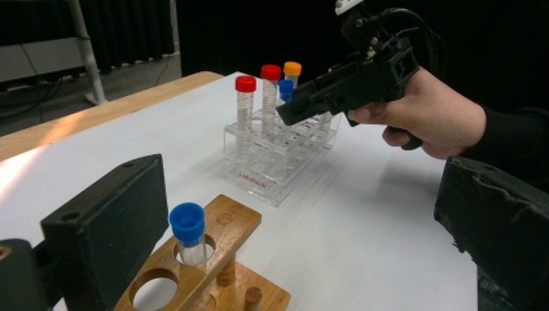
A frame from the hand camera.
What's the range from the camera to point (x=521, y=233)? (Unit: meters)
About 0.06 m from the camera.
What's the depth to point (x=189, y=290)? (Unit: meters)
0.14 m from the camera.
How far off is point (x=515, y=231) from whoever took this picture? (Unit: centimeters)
That's 6 cm.
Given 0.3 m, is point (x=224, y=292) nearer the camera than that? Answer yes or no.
Yes.
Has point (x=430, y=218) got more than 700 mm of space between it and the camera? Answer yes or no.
No.
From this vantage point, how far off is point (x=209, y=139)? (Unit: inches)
16 in, roughly.
